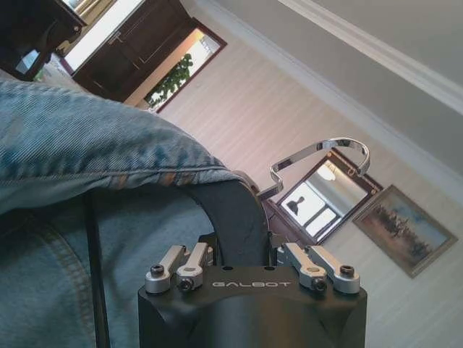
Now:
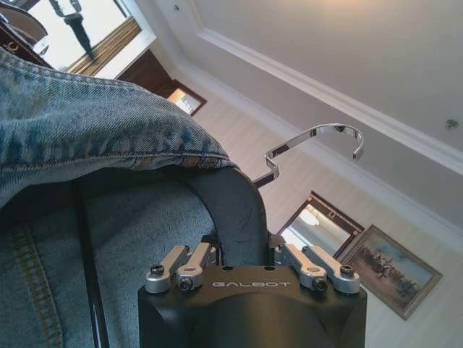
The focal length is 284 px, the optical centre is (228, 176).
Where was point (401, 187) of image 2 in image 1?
[430, 148]
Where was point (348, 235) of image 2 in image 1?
[365, 193]
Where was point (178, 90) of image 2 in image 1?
[197, 30]
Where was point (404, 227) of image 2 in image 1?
[425, 189]
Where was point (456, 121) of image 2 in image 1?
out of view
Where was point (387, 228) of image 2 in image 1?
[407, 189]
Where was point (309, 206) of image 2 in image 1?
[328, 162]
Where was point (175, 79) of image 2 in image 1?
[194, 17]
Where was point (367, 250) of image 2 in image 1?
[383, 210]
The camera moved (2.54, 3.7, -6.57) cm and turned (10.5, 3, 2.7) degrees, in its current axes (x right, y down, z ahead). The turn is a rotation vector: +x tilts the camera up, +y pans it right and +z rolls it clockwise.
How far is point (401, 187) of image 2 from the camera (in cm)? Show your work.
Match in image 1: (430, 148)
Lens distortion: small
With the camera's turn undone = (430, 148) rotated by (-10.5, -3, -2.7) degrees = (407, 191)
Shift in x = 407 - 401 = 6 px, too small to triangulate
Depth by eye ≈ 317.4 cm
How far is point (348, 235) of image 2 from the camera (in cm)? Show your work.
Match in image 1: (365, 193)
Lens distortion: small
With the camera's turn undone = (365, 193) rotated by (-10.5, -3, -2.7) degrees = (352, 239)
Shift in x = 352 - 348 = 4 px, too small to triangulate
Depth by eye ≈ 328.4 cm
